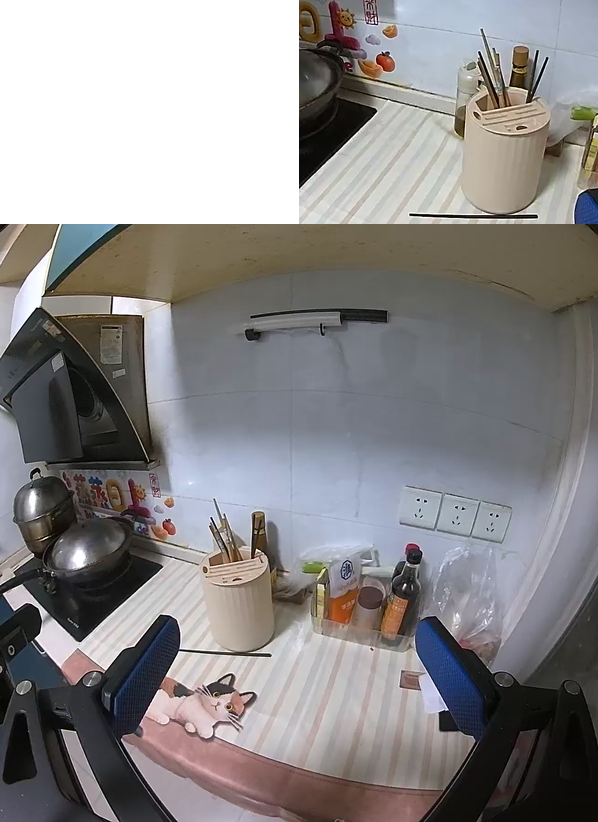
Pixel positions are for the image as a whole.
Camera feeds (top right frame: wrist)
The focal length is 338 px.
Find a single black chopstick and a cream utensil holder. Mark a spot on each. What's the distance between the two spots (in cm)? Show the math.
Single black chopstick: at (474, 216), depth ≈ 60.8 cm
Cream utensil holder: at (505, 152), depth ≈ 52.0 cm
Difference across the image ≈ 14.6 cm
Depth difference = 60.8 - 52.0 = 8.8 cm
Total distance = sqrt(difference across the image^2 + depth difference^2) = sqrt(14.6^2 + 8.8^2) = 17.0 cm
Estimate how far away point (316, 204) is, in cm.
63.8
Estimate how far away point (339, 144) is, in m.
0.794
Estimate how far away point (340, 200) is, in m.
0.650
